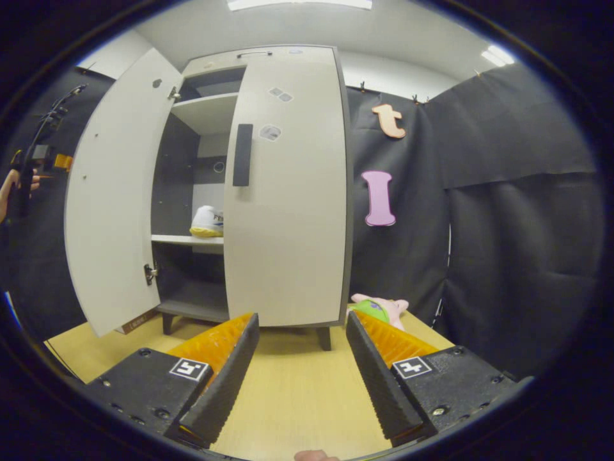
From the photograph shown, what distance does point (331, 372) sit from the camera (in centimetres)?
35.9

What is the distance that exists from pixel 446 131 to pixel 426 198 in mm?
491

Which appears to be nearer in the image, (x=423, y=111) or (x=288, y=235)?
(x=288, y=235)

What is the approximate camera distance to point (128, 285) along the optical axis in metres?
0.31

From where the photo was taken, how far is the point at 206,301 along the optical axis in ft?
1.57

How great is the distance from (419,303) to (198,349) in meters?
1.21

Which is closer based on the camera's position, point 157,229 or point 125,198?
point 125,198

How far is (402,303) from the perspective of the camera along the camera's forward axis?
26.76 inches

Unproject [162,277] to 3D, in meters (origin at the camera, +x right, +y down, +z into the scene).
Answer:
(-0.407, 0.149, 0.458)

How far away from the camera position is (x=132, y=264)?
1.093 ft

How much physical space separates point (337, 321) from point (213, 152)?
76.0cm

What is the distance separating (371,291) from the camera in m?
0.96

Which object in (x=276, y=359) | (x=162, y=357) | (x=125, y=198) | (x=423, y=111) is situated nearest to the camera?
(x=162, y=357)

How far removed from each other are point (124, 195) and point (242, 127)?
1.013 feet

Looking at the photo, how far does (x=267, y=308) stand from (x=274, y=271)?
0.318 feet

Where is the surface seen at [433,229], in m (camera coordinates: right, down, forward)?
(0.684, -0.010, 0.949)

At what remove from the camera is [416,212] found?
953 mm

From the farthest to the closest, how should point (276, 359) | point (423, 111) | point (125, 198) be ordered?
point (423, 111)
point (276, 359)
point (125, 198)

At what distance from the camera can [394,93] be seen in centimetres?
96.6

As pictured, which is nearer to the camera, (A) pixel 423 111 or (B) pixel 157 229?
(B) pixel 157 229

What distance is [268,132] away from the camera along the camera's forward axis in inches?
14.94

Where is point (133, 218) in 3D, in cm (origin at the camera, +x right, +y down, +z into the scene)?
(-39.8, -3.7, 34.6)

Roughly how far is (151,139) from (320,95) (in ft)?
1.46
